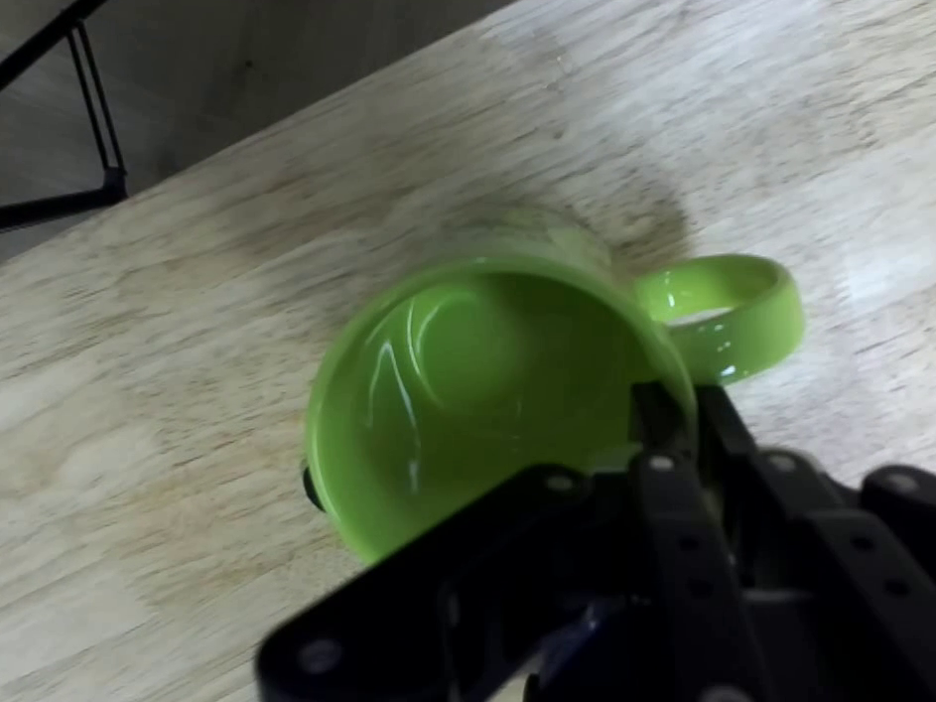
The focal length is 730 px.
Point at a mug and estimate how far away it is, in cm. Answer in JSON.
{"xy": [478, 373], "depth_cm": 24.4}
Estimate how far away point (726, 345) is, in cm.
17.8
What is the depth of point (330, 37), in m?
0.86
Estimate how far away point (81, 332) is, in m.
0.25
